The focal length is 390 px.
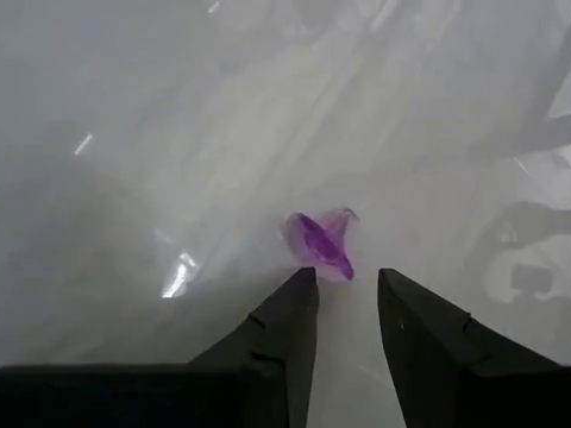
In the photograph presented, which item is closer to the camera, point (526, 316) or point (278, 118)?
point (278, 118)

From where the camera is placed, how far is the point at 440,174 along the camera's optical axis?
0.137 metres

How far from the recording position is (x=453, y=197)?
13.9cm

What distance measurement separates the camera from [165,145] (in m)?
0.095

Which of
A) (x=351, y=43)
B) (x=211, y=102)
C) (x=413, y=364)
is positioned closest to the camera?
(x=413, y=364)

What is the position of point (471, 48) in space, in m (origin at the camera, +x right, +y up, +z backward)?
(0.076, 0.068, -0.152)

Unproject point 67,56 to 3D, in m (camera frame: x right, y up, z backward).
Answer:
(-0.047, 0.034, -0.087)

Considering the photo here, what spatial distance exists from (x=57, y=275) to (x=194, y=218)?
0.101 ft

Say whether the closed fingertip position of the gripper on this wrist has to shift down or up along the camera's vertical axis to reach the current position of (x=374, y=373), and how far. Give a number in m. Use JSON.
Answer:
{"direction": "down", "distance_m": 0.029}

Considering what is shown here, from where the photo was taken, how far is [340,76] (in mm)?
120

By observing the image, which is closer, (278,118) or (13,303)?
(13,303)

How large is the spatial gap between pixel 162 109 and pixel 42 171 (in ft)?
0.095

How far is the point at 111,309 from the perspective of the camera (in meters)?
0.087

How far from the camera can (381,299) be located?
98mm

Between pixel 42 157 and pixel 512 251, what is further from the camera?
pixel 512 251

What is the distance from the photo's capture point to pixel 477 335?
6.5cm

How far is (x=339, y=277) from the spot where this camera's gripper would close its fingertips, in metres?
0.005

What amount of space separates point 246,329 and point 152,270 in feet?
0.108

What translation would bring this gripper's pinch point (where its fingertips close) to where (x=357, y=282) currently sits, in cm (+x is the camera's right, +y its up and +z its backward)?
(0.4, -0.1, -0.8)

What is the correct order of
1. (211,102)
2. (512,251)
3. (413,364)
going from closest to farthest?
(413,364) → (211,102) → (512,251)

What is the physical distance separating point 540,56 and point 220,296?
0.612 ft

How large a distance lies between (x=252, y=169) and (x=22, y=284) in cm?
5.7

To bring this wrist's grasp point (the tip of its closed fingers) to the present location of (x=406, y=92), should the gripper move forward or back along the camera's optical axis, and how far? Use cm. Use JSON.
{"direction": "forward", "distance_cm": 2.4}

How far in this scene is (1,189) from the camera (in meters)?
0.080

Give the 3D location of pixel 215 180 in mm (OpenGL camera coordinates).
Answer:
(-17, 9, -99)

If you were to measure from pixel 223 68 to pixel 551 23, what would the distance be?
18.0 cm

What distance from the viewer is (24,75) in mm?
84
